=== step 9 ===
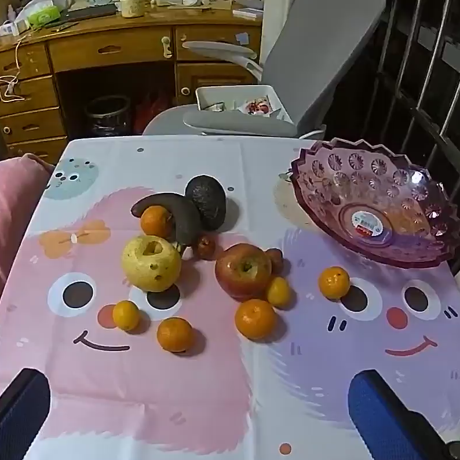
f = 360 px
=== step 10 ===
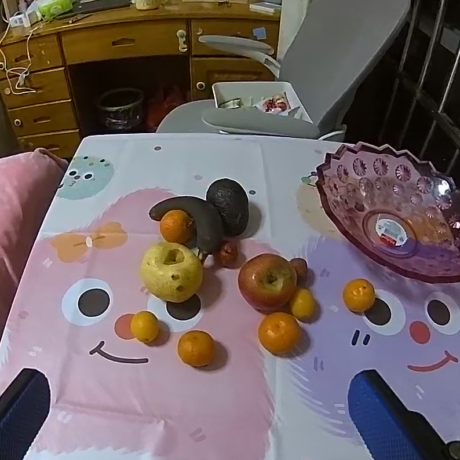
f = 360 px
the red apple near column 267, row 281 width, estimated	6.9 centimeters
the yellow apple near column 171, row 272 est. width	7.4 centimeters
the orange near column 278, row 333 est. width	4.8 centimeters
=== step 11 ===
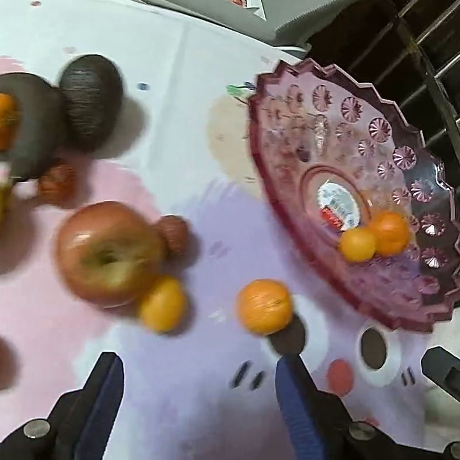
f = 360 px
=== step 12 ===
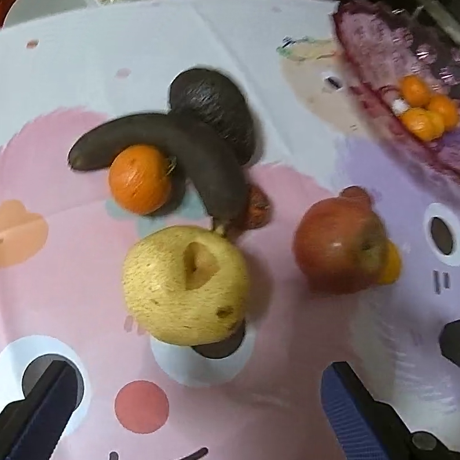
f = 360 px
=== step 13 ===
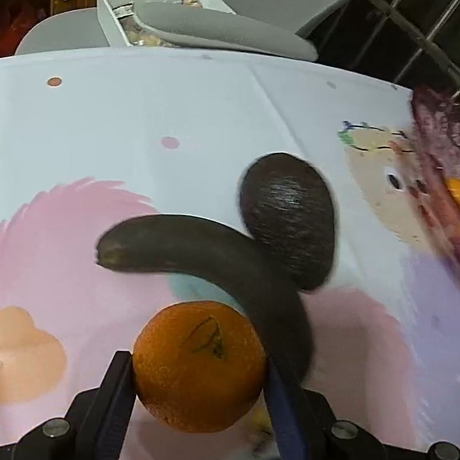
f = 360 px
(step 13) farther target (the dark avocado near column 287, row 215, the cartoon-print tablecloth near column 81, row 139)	The cartoon-print tablecloth
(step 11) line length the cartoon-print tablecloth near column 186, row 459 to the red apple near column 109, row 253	14.8 centimeters
